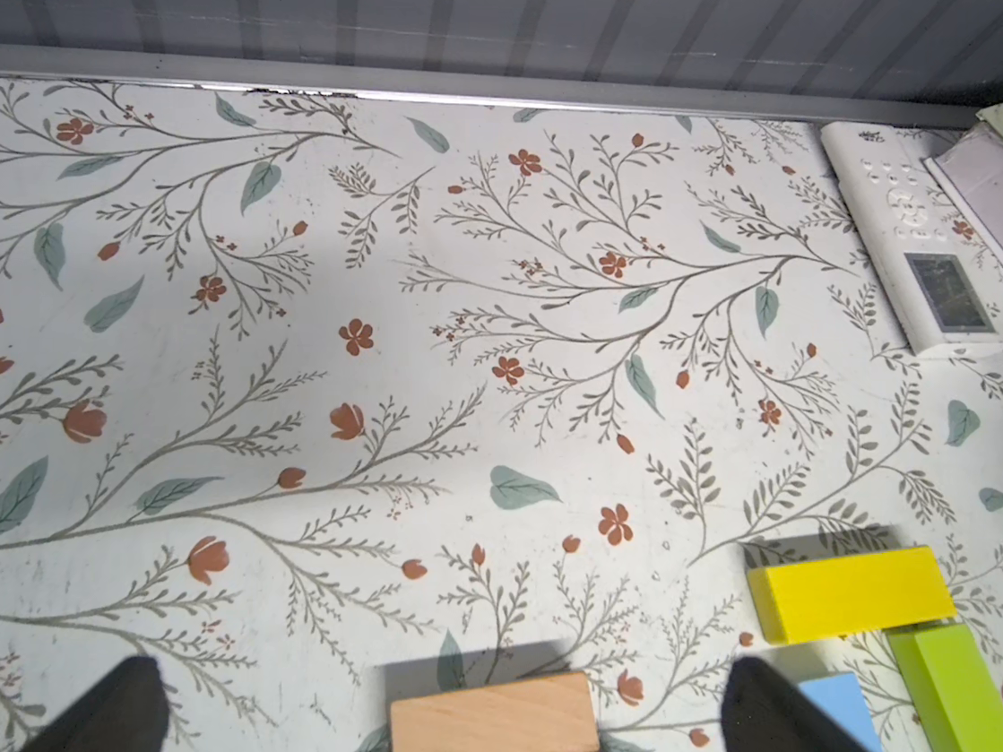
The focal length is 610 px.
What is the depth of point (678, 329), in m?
0.322
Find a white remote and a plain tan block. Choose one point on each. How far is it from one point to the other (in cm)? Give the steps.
White remote: pixel (903, 208), depth: about 37.0 cm
Plain tan block: pixel (515, 723), depth: about 21.8 cm
Offset across the image: about 32.9 cm
Depth offset = 37.0 - 21.8 = 15.2 cm
Total distance = sqrt(offset across the image^2 + depth offset^2) = sqrt(32.9^2 + 15.2^2) = 36.2 cm
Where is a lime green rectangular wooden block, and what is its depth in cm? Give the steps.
Pixel: (970, 731)
Edges: (924, 730), (1000, 698)
Size in pixels = sqrt((1000 - 924)^2 + (730 - 698)^2) = 82 px
Actual size: about 3.4 cm
Distance from the camera = focal length * actual size / size in pixels = 610 * 3.4 / 82 = 25.3 cm
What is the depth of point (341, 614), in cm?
23.5
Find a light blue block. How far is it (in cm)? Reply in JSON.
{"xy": [838, 694], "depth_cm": 24.3}
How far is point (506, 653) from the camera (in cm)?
24.0
